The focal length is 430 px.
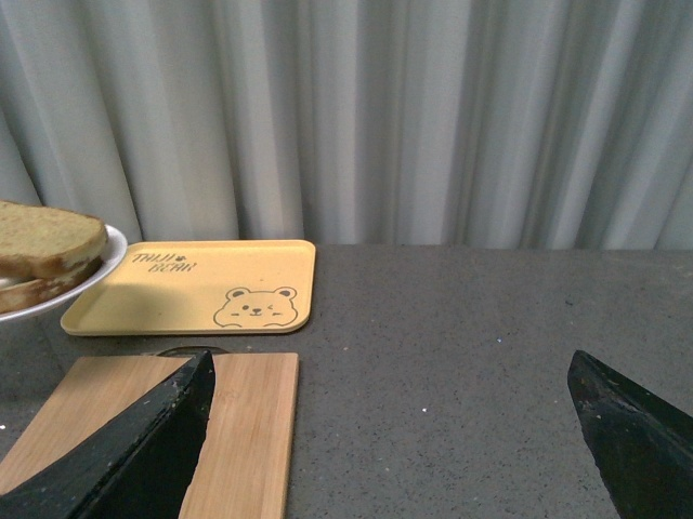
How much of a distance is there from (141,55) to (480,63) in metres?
0.472

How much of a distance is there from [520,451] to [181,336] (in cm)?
39.4

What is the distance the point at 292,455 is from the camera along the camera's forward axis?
0.380m

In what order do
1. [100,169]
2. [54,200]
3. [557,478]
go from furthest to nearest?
[54,200], [100,169], [557,478]

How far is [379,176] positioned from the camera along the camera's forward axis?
0.712 m

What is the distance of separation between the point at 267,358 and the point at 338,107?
0.389 metres

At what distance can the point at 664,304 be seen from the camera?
576mm

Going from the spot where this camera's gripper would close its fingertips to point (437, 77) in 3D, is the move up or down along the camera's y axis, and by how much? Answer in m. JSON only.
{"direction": "up", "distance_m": 0.289}

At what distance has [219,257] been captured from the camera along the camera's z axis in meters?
0.695

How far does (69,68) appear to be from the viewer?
584 millimetres

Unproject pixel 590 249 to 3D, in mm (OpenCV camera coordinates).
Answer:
(409, -26, 720)

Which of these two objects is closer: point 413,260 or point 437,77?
point 437,77

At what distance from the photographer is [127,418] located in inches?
2.94

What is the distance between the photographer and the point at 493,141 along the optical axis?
0.675 meters

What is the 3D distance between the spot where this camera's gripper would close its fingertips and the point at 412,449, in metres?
0.322

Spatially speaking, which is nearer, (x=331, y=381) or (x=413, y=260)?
(x=331, y=381)

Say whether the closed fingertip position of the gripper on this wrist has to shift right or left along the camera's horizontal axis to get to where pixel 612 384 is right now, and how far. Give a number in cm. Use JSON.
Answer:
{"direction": "right", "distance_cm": 4.5}

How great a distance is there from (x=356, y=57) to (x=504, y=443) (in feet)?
1.685

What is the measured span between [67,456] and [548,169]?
747 mm

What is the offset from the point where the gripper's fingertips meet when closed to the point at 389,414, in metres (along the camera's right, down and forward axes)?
(0.033, 0.123, 0.318)

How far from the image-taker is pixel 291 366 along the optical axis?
0.453 metres

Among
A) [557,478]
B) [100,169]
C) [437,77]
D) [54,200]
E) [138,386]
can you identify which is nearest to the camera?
[557,478]

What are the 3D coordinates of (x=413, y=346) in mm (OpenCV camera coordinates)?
(77, 96, 504)

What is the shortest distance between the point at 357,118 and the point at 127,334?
432 mm

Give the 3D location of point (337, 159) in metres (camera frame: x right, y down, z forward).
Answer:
(-0.016, -0.168, 0.687)

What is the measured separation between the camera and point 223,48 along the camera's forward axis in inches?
24.19
